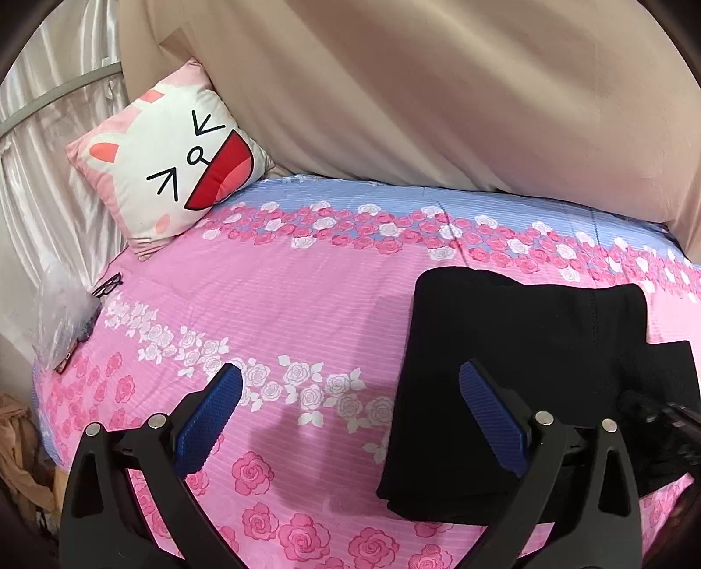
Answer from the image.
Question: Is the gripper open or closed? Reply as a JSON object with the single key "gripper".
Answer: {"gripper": "open"}

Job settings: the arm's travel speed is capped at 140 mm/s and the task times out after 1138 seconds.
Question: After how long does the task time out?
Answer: 1138 seconds

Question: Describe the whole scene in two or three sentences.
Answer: A bed is covered with a pink and blue sheet printed with roses, and a black piece of fabric lies on it towards the right. A cushion with a cartoon face leans at the back left, near a clear plastic bag and a pair of glasses. Beige and pale cloth hangs behind the bed, and dark gripper jaws with blue pads show at the bottom.

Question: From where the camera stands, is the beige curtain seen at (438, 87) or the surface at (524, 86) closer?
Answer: The surface at (524, 86).

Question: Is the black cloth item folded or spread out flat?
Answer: The black cloth item is folded.

